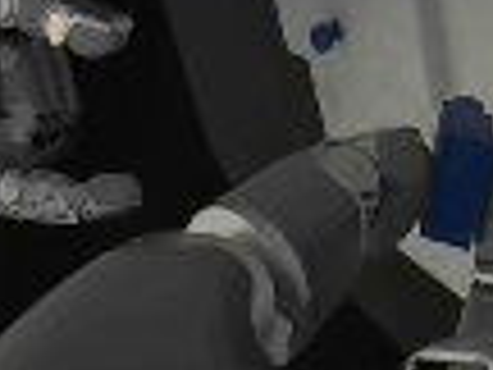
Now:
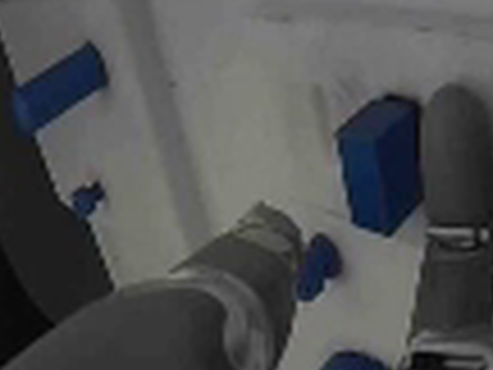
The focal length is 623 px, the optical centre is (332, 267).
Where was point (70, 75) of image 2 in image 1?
out of view
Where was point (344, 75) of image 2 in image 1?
out of view
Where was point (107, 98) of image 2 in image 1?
out of view
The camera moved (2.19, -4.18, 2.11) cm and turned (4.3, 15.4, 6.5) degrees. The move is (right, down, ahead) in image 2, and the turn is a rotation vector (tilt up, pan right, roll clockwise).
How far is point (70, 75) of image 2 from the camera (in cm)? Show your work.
Same point in image 1: out of view, so can't triangulate
Depth ≈ 22.2 cm
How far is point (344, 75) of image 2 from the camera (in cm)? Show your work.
Same point in image 1: out of view, so can't triangulate
Depth ≈ 15.0 cm
